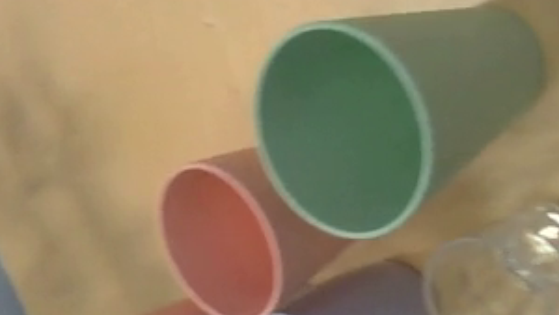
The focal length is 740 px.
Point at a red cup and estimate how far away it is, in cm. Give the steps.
Location: (245, 254)
Opposite edges: (175, 174), (295, 294)
Apparent size = √((295 - 175)² + (294 - 174)²) = 170 px
Physical size ≈ 8.8 cm
Distance from the camera = focal length × physical size / apparent size = 740 × 8.8 / 170 = 38.3 cm
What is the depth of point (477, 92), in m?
0.288
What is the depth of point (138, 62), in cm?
56.5
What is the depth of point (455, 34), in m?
0.295
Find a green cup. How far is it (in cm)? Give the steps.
Location: (373, 105)
Opposite edges: (260, 136), (518, 114)
Apparent size = √((518 - 260)² + (136 - 114)²) = 259 px
Physical size ≈ 11.4 cm
Distance from the camera = focal length × physical size / apparent size = 740 × 11.4 / 259 = 32.6 cm
